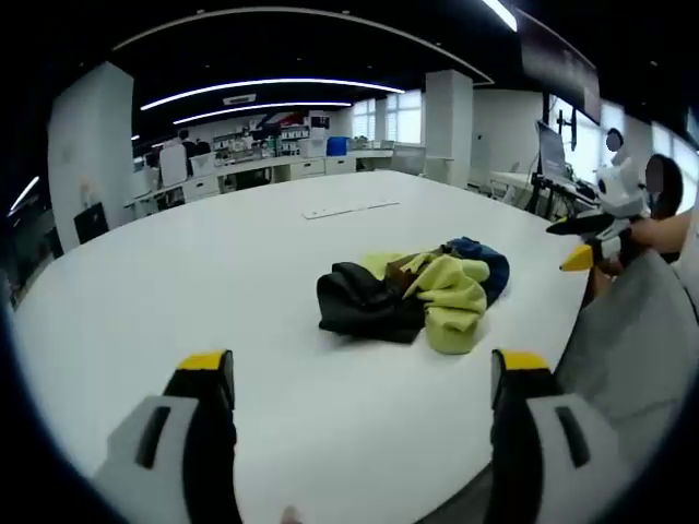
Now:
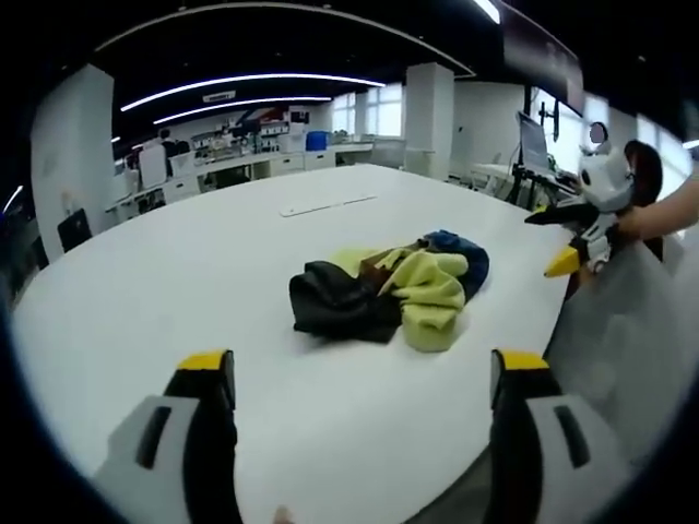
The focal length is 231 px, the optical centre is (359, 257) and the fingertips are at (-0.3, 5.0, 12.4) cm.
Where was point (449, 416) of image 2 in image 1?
[467, 417]
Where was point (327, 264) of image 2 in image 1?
[354, 266]
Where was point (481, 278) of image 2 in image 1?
[501, 285]
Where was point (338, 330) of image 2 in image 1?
[362, 330]
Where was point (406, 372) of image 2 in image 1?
[428, 374]
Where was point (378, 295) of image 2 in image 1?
[403, 297]
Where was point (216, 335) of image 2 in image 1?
[235, 335]
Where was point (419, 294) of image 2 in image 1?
[444, 297]
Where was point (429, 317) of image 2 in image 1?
[453, 320]
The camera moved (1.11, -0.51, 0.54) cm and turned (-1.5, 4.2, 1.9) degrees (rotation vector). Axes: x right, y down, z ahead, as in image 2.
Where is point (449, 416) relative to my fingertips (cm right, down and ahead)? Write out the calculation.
Match in image 1: (467, 417)
Lens distortion: too large to triangulate
Depth by eye ≈ 15.4 cm
Right of the camera ≈ 7.8 cm
Down from the camera ≈ 13.8 cm
Offset = (right, down, depth) - fingertips = (7.8, 13.8, 15.4) - (-0.3, 5.0, 12.4) = (8.1, 8.8, 3.0) cm
Between the fingers? no
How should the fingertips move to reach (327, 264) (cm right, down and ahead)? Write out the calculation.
Match in image 1: (354, 266)
Lens distortion: small
Corrected for the turn = (354, 266) rotated by (1.5, -4.2, -1.9) degrees = (337, 260)
Parallax in x = 337 - 327 = 10 px
Pixels from centre = 337 - 359 = -22 px
Depth = (focal length * move right - pixels from centre * move ahead) / parallax = (231 * 1.11 - (-22) * 0.54) / 10 = (256.41 - (-11.88)) / 10 = 268.29 / 10 = 26.8 cm
Right of the camera = (x - centre x) * depth / focal length = (327 - 359) * 26.8 / 231 = -3.7 cm
Down from the camera = (y - centre y) * depth / focal length = (264 - 257) * 26.8 / 231 = 0.8 cm
Offset = (right, down, depth) - fingertips = (-3.7, 0.8, 26.8) - (-0.3, 5.0, 12.4) = (-3.4, -4.2, 14.4) cm
Between the fingers? no
